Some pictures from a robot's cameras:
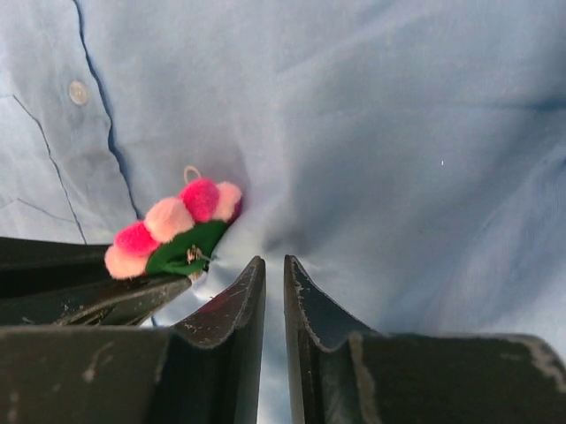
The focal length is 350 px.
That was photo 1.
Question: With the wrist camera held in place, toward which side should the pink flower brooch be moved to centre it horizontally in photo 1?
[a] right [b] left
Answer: [a] right

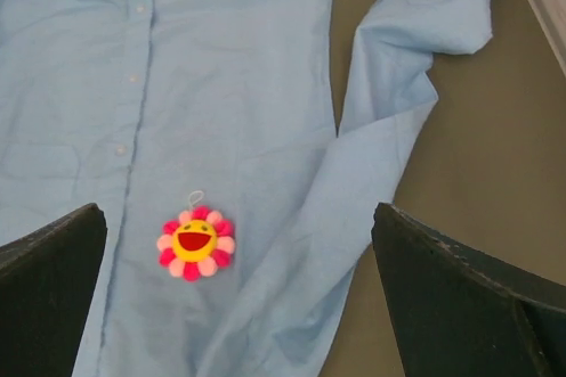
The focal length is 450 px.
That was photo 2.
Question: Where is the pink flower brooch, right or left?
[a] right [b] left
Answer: [b] left

